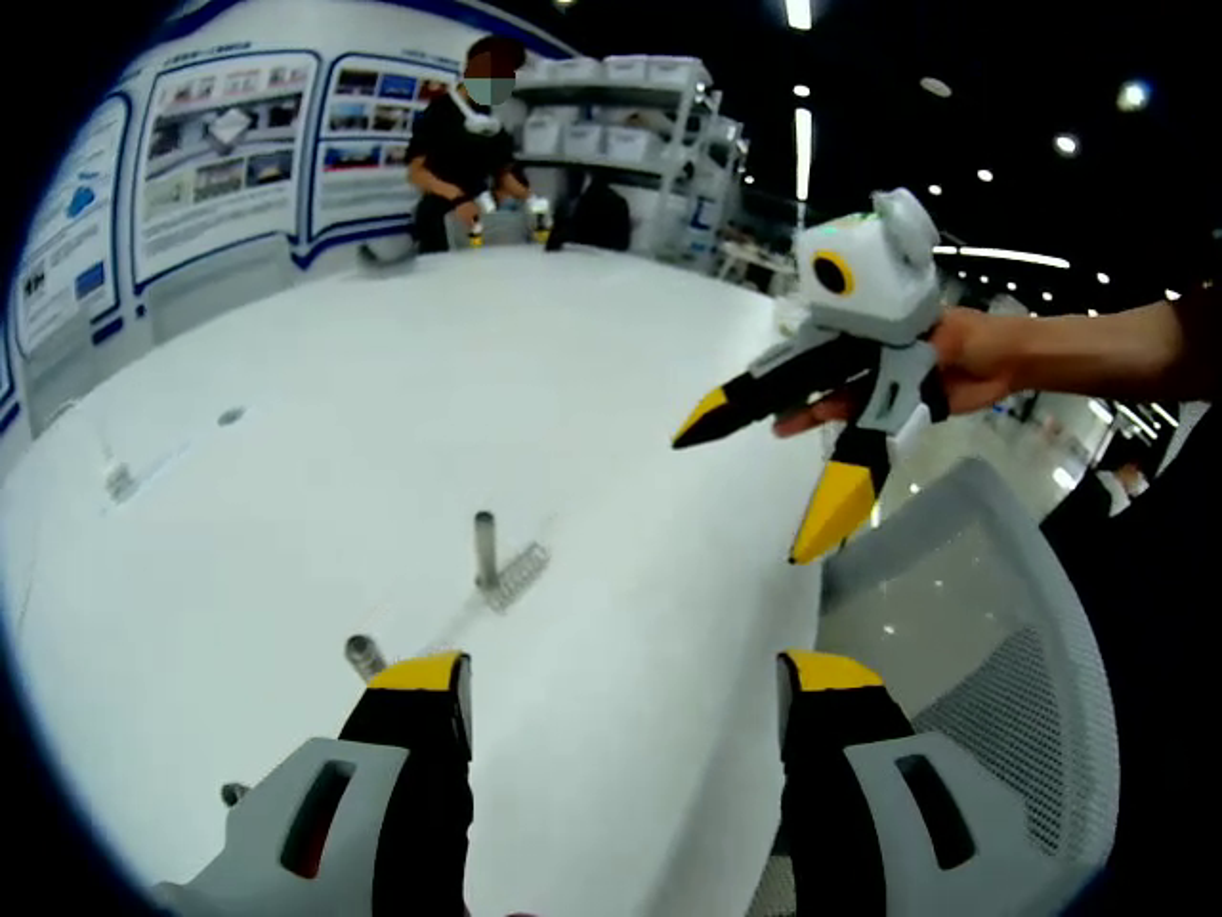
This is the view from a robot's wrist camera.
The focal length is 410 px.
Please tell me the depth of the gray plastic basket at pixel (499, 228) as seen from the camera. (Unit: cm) Approx. 138.1 cm
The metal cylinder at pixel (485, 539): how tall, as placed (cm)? Approx. 5.8 cm
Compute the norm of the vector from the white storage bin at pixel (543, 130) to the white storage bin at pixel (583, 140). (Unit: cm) Approx. 29.3 cm
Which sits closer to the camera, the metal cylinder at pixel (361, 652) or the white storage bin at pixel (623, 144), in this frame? The metal cylinder
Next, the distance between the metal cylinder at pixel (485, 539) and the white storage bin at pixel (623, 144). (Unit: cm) Approx. 260.8 cm
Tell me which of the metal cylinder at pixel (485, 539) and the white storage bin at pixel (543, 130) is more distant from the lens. The white storage bin
